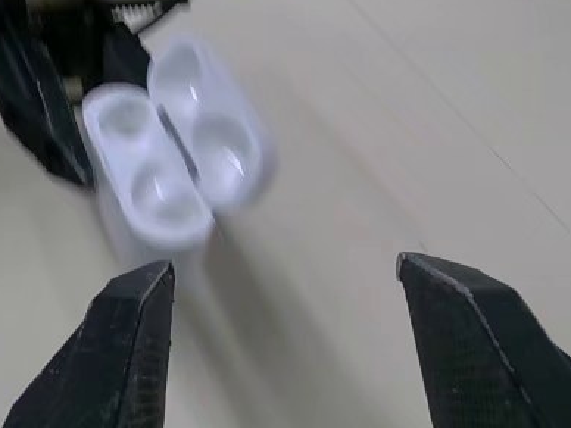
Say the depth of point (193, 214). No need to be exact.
13cm from the camera.
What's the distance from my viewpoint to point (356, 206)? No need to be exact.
Close to 31cm.
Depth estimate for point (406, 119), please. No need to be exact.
The camera is 35cm from point (406, 119).
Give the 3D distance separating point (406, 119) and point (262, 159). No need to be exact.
approx 23cm
